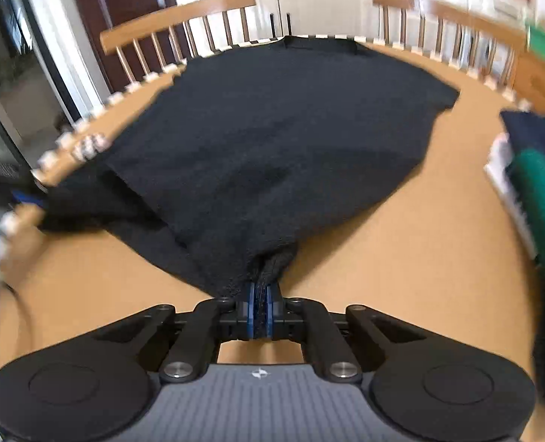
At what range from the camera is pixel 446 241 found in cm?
17.5

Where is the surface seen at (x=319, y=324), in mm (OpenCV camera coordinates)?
(14, 31, 81)

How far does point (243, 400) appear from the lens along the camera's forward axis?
0.159 ft

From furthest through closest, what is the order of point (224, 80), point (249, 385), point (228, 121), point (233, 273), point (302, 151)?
point (224, 80), point (228, 121), point (302, 151), point (233, 273), point (249, 385)

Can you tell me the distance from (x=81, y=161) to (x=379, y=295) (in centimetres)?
37.3

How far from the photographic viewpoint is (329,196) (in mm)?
184

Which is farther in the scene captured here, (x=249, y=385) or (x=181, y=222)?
(x=181, y=222)

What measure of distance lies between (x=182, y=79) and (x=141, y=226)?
0.314 m

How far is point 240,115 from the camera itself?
0.933 feet

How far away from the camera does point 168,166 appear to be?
0.797 feet

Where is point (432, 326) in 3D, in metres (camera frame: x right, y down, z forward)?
(0.097, 0.062, 0.141)

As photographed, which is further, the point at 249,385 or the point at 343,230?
the point at 343,230

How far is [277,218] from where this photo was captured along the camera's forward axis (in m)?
0.171

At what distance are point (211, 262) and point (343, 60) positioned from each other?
1.258 ft

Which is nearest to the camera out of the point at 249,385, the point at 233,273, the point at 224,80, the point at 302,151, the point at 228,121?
the point at 249,385

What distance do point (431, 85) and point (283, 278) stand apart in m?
0.352

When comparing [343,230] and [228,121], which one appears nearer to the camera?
[343,230]

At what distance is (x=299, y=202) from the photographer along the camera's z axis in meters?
0.180

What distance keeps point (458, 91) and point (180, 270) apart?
43.4cm

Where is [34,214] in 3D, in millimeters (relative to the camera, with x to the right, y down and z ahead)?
(-300, -12, 260)

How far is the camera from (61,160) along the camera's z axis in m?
0.327

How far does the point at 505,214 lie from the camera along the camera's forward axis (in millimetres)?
181

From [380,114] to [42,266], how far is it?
37.8 cm
